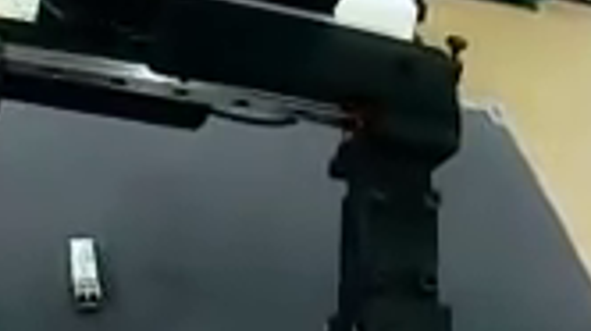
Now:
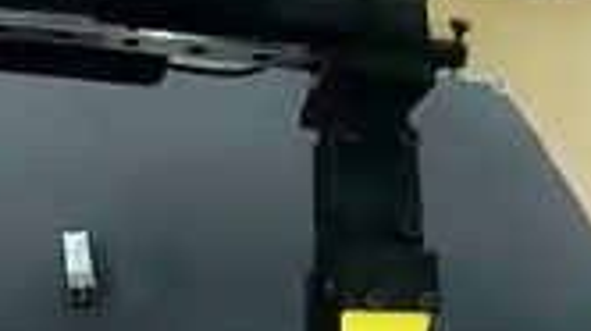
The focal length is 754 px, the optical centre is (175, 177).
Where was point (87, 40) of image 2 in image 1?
[139, 87]
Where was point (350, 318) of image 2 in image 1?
out of view
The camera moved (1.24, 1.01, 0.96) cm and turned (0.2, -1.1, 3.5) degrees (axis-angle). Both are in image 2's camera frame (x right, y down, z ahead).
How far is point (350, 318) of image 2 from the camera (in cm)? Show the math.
Match in image 1: out of view, so can't triangulate
Estimated depth ≈ 14.0 cm
